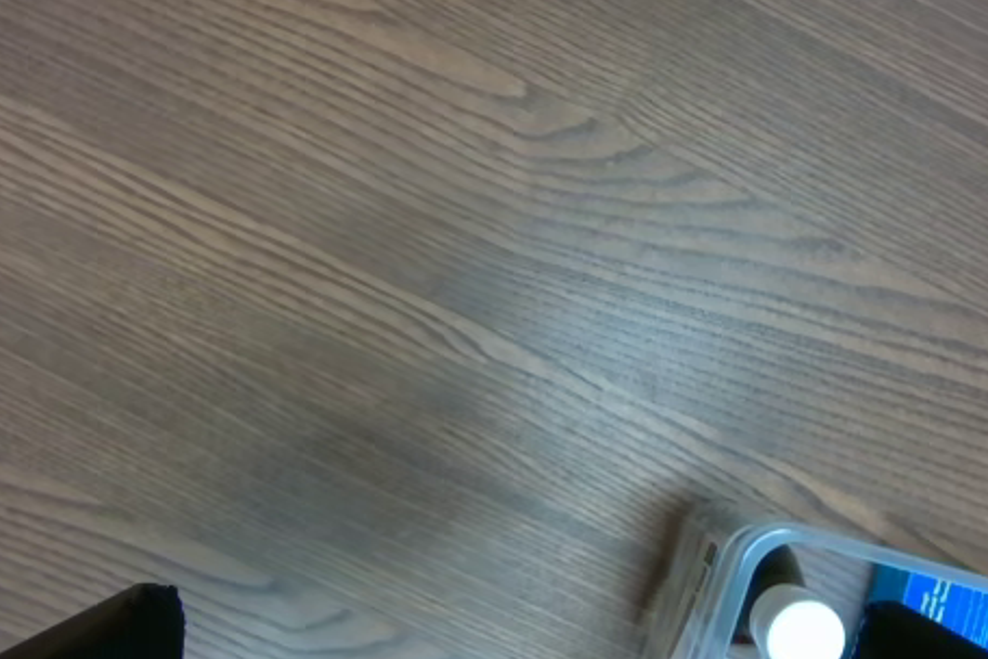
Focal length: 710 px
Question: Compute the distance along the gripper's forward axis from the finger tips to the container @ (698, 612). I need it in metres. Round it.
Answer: 0.15 m forward.

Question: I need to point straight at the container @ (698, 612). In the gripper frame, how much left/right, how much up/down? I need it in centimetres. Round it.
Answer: Shift 8 cm to the right and 14 cm down.

